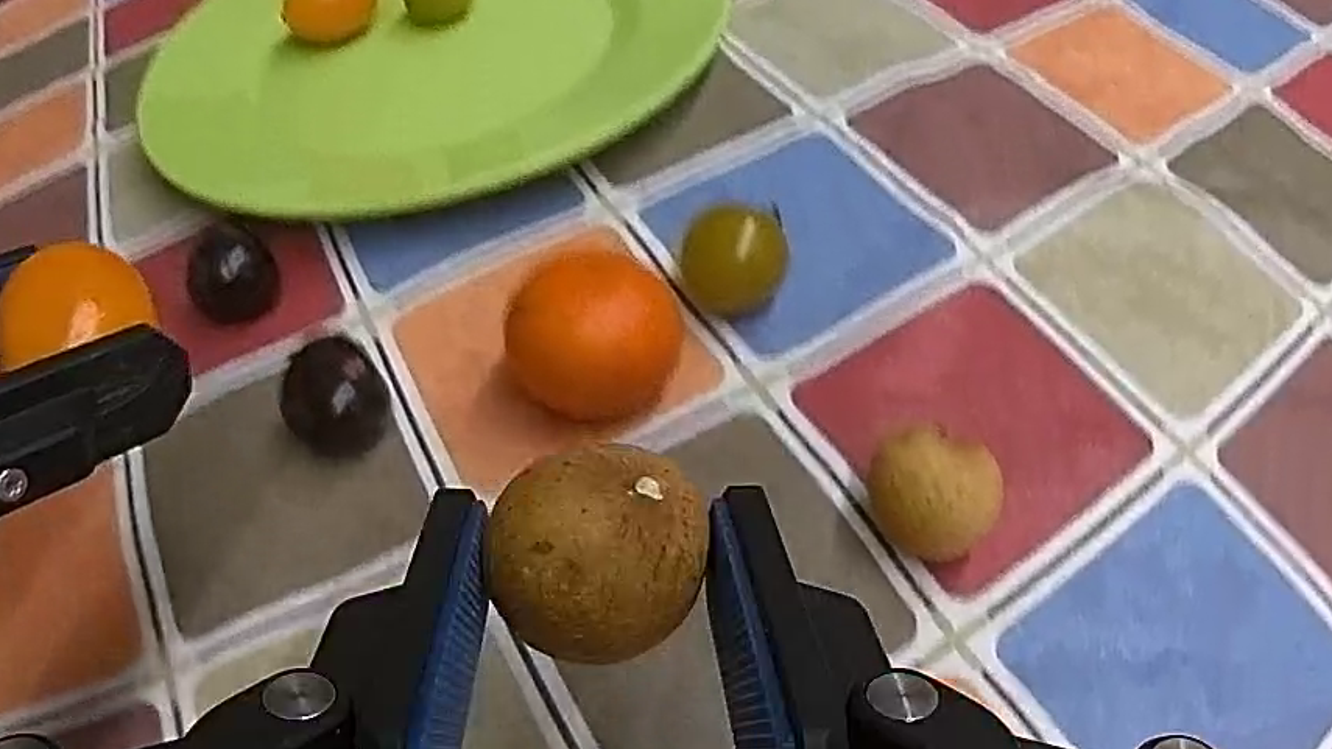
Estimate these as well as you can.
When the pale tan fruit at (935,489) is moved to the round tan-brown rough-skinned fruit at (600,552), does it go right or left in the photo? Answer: Left.
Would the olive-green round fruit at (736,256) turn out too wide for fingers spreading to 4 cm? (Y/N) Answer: N.
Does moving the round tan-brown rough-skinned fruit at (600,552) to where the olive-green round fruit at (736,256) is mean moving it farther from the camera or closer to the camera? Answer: Farther.
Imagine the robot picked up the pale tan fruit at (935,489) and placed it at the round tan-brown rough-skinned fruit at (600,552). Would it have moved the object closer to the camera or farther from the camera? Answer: Closer.
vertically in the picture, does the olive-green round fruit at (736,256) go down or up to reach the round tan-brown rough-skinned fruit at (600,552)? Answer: Down.
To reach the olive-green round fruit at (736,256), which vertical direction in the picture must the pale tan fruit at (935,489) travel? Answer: Up.
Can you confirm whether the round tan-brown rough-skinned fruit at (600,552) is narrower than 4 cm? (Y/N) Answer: Y.
